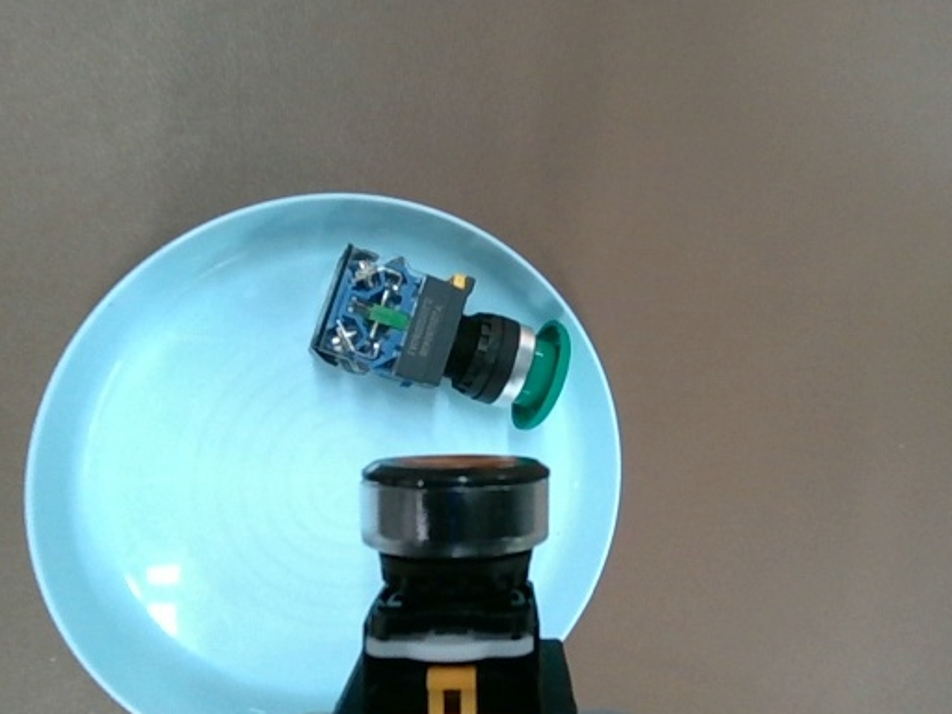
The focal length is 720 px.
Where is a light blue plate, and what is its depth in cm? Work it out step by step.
Pixel: (209, 577)
Endpoints: (33, 563), (593, 350)
Size in the image = √((593 - 33)² + (563 - 350)²) = 599 px
Actual size ≈ 17.9 cm
Distance from the camera = focal length · actual size / size in the image = 720 · 17.9 / 599 = 21.5 cm
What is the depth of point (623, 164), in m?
0.268
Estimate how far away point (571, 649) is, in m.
0.279
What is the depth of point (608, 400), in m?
0.252
